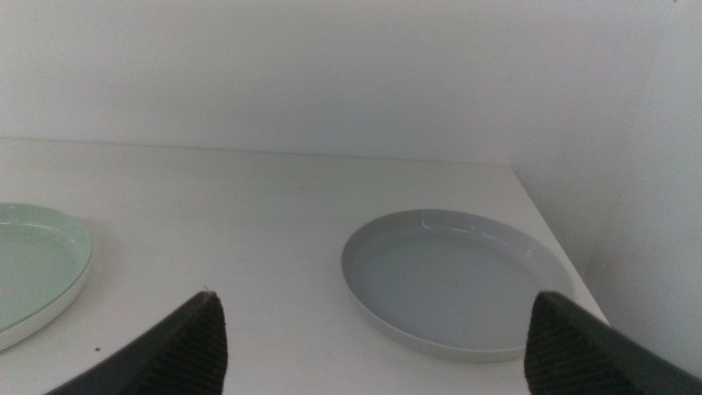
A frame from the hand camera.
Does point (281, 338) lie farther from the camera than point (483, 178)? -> no
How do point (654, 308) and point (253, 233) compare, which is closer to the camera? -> point (253, 233)
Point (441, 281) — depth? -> 411 mm
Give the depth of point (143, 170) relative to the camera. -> 552 mm
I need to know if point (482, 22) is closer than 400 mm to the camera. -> no
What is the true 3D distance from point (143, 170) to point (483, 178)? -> 396 mm
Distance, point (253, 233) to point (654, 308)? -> 433 mm
